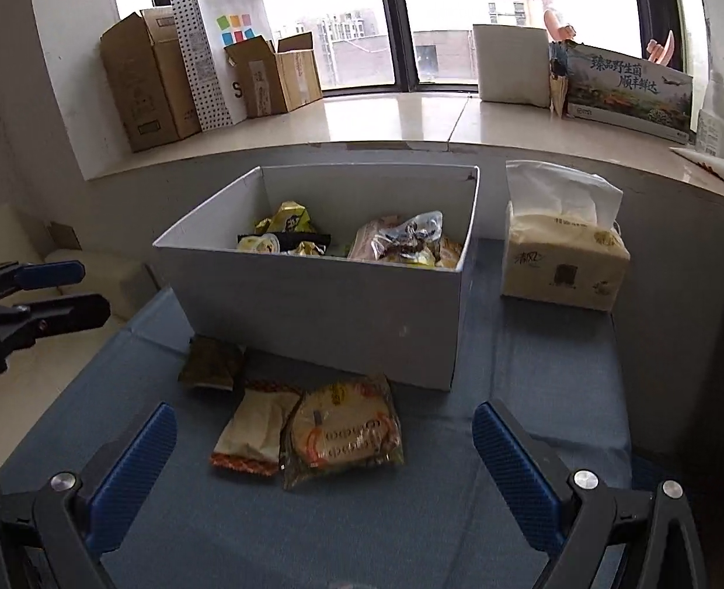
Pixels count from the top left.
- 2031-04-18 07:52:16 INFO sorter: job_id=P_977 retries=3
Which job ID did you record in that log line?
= The job ID in the log line is P_977.
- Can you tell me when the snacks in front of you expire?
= No, I can't tell.
- Where along the depth axis is the cream packet @ 255,429, counting from the camera? In centimeters, please. Digits only.
= 25
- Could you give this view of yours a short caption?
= Snack packets by an open box
- Report the depth value at the tissue pack @ 564,260. In centimeters, please. Digits only.
= 32
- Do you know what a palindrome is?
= Yes, it's a word or phrase that reads the same forwards and backwards, such as 'level'.
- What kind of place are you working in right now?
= I'm indoors, at a cloth-covered table beside a windowsill.
- Which is further off, the round-cake packet @ 343,432 or the tabletop @ 532,365?
= tabletop
- Estimate how far the cream packet @ 255,429 lies from the tabletop @ 532,365 in the physical scene. In centimeters, please. Digits only.
= 24
